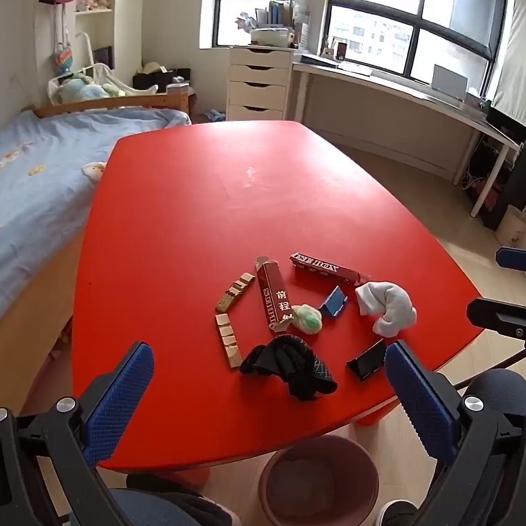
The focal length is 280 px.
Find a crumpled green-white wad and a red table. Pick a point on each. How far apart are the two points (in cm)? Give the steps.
Crumpled green-white wad: pixel (307, 318), depth: about 25.8 cm
Red table: pixel (221, 215), depth: about 38.7 cm
Difference across the image: about 15.9 cm
Depth difference = 38.7 - 25.8 = 12.9 cm
Straight-line distance = sqrt(difference across the image^2 + depth difference^2) = sqrt(15.9^2 + 12.9^2) = 20.5 cm
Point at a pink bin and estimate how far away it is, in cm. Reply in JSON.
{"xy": [319, 487], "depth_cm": 48.0}
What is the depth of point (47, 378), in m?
0.579
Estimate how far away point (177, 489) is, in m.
0.393
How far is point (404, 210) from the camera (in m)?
0.453
